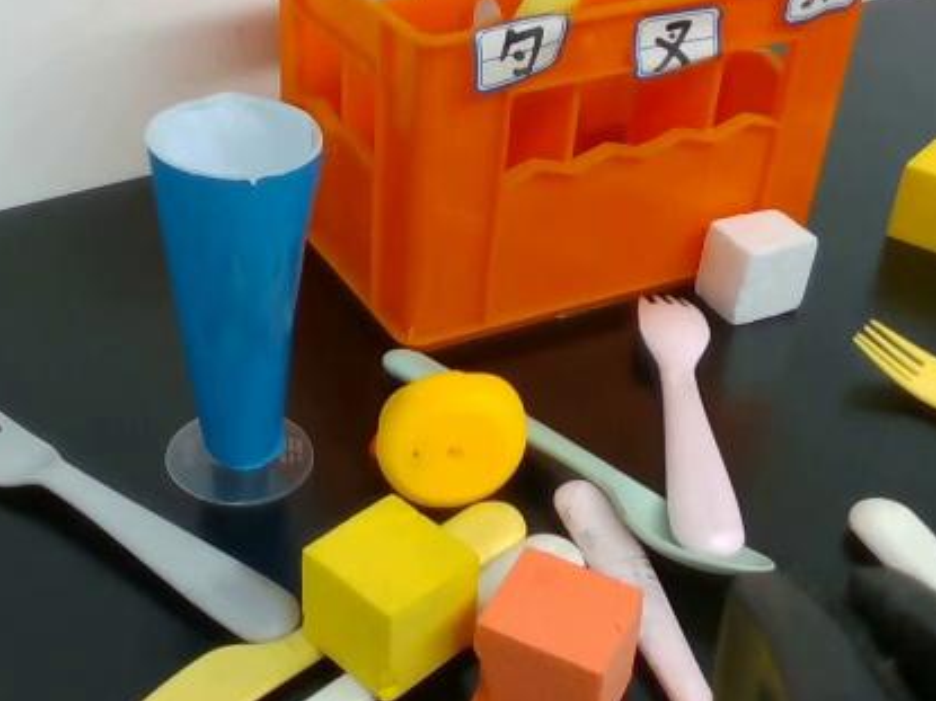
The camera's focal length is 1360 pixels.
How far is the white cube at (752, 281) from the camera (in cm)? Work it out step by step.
Real size ≈ 4.8 cm
Endpoints: (743, 323), (768, 211)
Size in pixels = √((768 − 743)² + (323 − 211)²) = 115 px
Distance = focal length × real size / size in pixels = 1360 × 4.8 / 115 = 56.8 cm
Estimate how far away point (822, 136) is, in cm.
56.1
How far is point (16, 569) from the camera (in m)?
0.434
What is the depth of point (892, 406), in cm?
50.6
